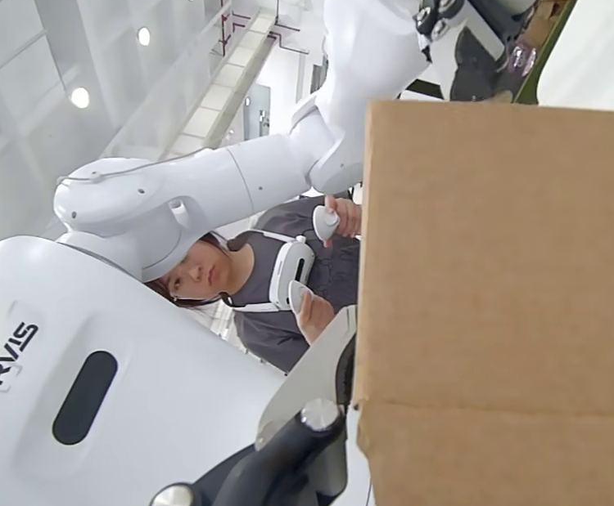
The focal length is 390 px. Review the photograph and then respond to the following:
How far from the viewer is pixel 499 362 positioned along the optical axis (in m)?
0.062

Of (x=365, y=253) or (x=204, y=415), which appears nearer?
(x=365, y=253)

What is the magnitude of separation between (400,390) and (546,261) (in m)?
0.041

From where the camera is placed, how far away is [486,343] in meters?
0.065

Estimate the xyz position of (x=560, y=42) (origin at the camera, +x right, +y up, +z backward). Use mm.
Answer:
(309, 267, -456)

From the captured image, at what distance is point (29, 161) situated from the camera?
4702 mm

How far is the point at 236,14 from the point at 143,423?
7.974 m

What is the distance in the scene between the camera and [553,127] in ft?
0.308

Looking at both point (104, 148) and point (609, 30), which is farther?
point (104, 148)

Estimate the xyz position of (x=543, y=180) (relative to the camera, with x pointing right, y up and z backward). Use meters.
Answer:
(0.054, 0.018, -0.085)

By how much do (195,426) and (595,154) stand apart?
33.7 centimetres

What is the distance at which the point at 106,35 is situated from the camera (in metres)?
5.230

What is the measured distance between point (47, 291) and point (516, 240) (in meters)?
0.355

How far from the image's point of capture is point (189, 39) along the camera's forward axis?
660.0cm

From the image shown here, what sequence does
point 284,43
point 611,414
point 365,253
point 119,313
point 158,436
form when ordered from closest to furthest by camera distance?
point 611,414, point 365,253, point 158,436, point 119,313, point 284,43

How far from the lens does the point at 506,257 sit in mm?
75

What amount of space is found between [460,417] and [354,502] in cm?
36.6

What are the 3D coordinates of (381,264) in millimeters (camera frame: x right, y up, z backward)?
(14, -2, -78)

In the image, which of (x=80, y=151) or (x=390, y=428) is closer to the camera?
(x=390, y=428)

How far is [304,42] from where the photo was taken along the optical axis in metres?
6.837

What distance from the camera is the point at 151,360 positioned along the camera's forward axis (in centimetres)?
34.0

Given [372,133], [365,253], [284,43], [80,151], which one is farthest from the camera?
[284,43]

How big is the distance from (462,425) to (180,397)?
321 millimetres
